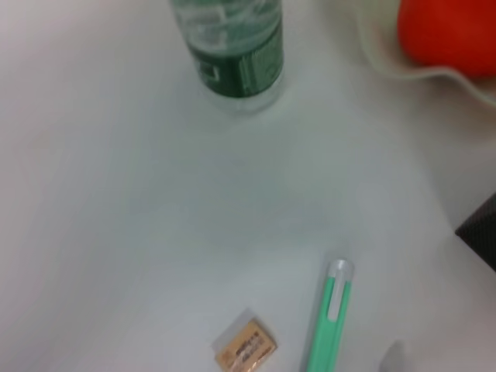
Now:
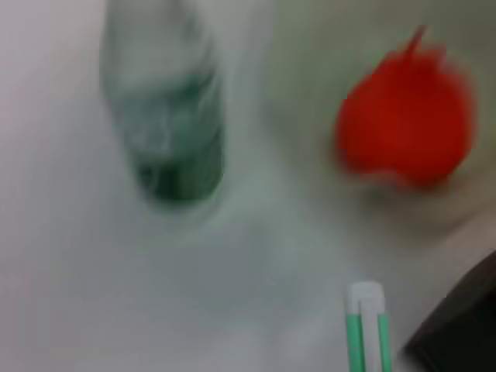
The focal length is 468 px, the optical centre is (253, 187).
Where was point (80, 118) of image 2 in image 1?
[142, 31]
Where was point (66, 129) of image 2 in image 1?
[130, 42]
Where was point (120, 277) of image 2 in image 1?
[183, 176]
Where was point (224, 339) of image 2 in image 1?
[273, 231]
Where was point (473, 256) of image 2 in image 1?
out of view
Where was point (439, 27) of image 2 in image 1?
out of view
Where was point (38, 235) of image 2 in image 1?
[112, 140]
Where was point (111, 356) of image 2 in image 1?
[178, 241]
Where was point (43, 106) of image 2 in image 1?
[108, 20]
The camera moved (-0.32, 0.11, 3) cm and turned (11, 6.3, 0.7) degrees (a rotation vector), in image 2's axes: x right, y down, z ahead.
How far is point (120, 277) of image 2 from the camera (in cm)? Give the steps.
Match in image 1: (183, 176)
Lens distortion: small
With the camera's turn undone = (183, 176) rotated by (-11, -6.3, -0.7) degrees = (128, 269)
Shift in x = 128 - 120 = 8 px, too small to triangulate
Depth by eye ≈ 29.0 cm
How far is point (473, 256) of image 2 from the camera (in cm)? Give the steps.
Match in image 1: out of view, so can't triangulate
Depth by eye ≈ 29.9 cm
